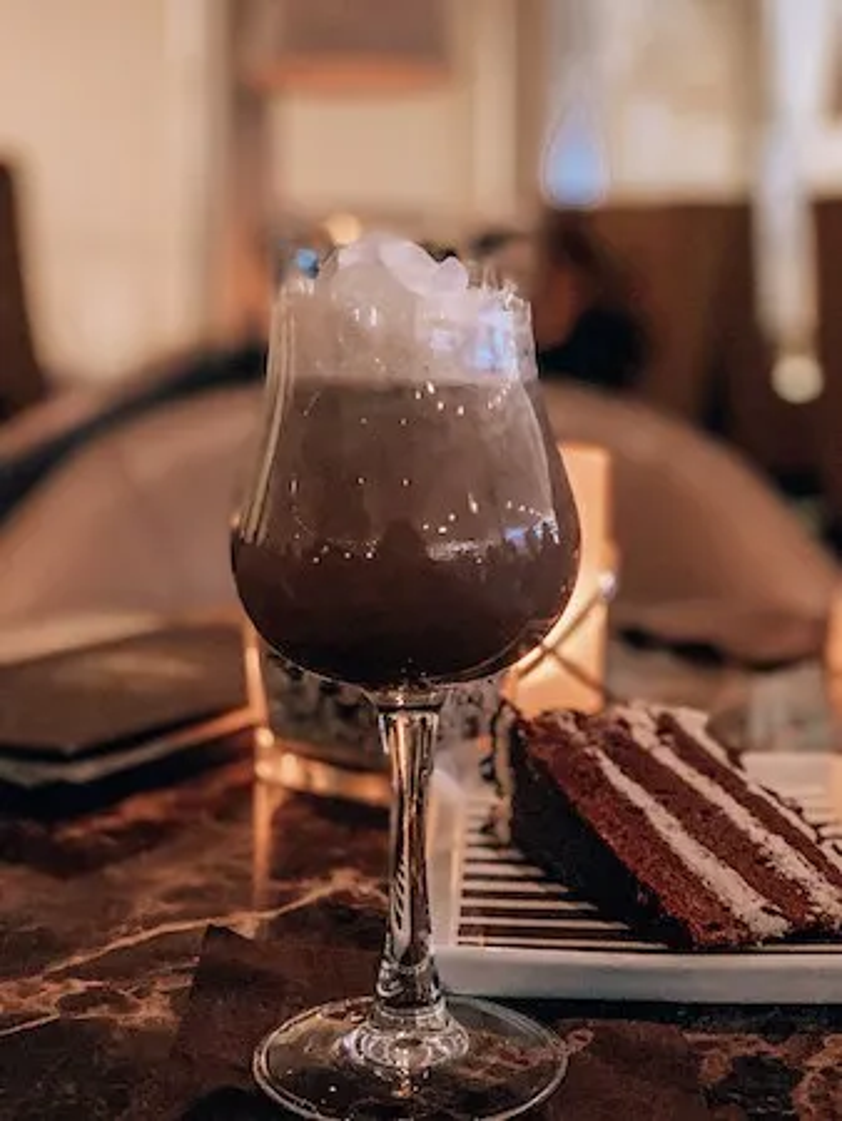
**Question:** How far does the camera sit from the point at <472, 903>?
A. 15.7 centimetres
B. 68.4 centimetres
C. 32.8 centimetres
D. 7.5 centimetres
**Answer:** B

**Question:** What's the range from the camera to the dark coffee drink?
A. 60.4 centimetres
B. 94.0 centimetres
**Answer:** A

**Question:** Please identify which of the glass stem and the point at <8, 798> is nearest the camera.
A. the glass stem
B. the point at <8, 798>
**Answer:** A

